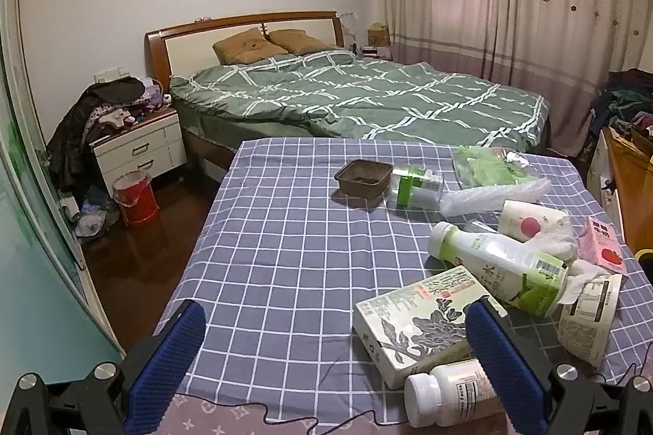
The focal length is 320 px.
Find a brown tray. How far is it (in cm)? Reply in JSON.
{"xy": [362, 178], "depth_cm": 45.6}
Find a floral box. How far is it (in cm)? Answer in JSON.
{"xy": [416, 327], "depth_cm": 23.1}
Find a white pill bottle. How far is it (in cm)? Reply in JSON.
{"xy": [453, 393], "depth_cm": 17.2}
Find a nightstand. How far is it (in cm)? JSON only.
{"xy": [140, 151], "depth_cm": 162.6}
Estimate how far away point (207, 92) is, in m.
1.667
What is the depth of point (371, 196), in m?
0.428
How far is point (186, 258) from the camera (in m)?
1.411
